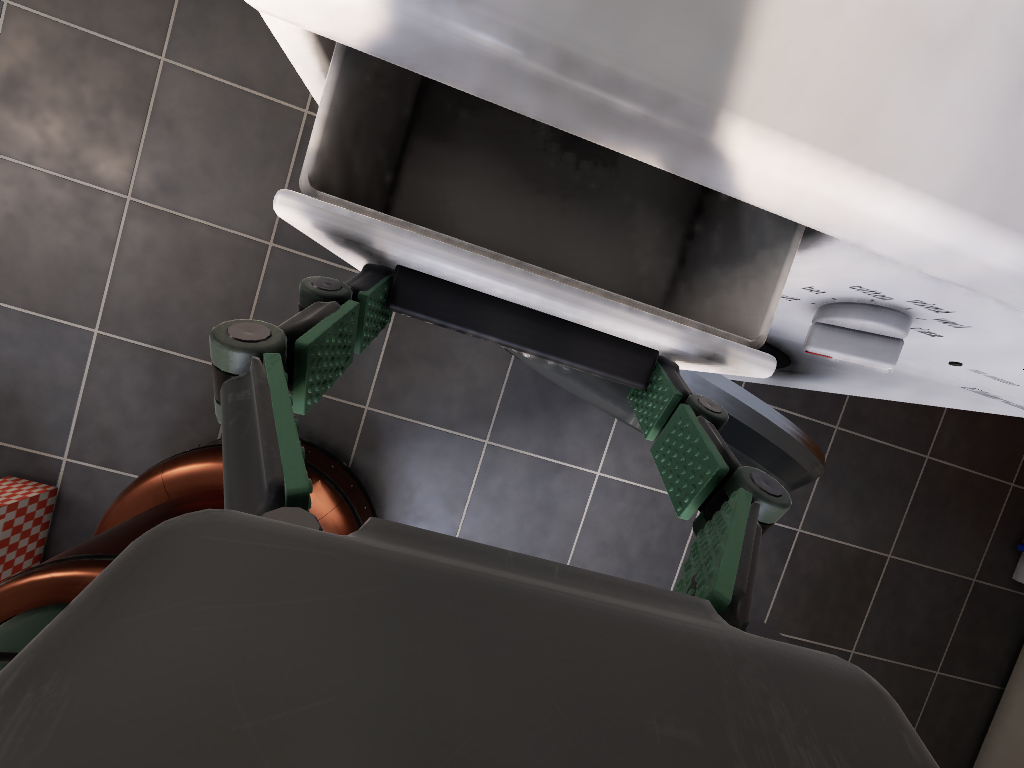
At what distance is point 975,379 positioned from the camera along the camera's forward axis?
267 mm

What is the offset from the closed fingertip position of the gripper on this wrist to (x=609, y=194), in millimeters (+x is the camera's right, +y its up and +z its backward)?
(55, 98, -68)

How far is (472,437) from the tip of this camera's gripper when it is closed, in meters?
0.83

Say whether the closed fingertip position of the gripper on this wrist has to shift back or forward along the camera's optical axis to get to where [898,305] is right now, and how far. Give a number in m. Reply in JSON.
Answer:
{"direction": "forward", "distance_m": 0.021}

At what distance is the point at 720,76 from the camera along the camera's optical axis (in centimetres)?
10.8

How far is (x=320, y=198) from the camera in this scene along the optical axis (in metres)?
0.14

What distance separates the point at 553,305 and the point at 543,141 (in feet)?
0.47

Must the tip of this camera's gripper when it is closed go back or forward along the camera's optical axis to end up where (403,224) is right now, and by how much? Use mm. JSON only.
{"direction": "back", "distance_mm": 28}

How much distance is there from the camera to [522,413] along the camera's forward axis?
988 millimetres

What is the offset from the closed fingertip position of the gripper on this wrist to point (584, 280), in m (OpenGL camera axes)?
(0.040, 0.047, -0.072)

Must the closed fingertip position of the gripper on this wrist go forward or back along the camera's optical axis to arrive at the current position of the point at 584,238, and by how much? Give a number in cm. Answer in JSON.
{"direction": "forward", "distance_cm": 6.9}

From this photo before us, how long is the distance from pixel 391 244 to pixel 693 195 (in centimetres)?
19.9

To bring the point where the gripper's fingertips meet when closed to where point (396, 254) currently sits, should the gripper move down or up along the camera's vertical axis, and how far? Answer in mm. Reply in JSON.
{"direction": "up", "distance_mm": 29}

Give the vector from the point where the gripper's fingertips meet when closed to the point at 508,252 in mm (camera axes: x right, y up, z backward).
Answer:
(-6, 62, -66)

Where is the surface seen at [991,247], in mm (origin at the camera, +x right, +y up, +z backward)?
(150, 43, -124)

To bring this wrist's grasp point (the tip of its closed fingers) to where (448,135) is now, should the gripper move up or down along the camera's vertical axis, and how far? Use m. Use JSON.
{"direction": "up", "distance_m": 0.126}

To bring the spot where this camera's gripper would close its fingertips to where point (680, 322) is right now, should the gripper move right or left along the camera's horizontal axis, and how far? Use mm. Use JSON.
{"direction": "right", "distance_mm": 62}

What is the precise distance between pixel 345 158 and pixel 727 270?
0.588 ft

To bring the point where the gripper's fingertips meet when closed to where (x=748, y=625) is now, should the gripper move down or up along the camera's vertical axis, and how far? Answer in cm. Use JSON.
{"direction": "down", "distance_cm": 5.2}

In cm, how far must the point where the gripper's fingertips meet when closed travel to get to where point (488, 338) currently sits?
1.6
